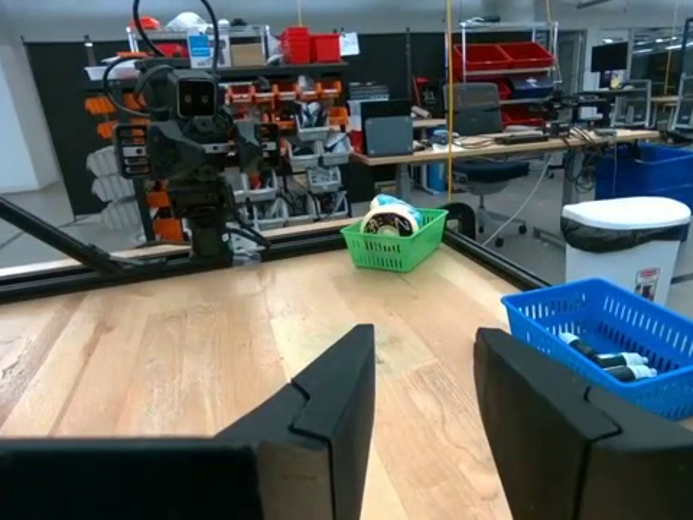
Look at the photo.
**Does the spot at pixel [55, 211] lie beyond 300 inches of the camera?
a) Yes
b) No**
b) No

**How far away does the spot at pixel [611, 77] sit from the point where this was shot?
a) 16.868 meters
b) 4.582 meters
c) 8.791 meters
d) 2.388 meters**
b) 4.582 meters

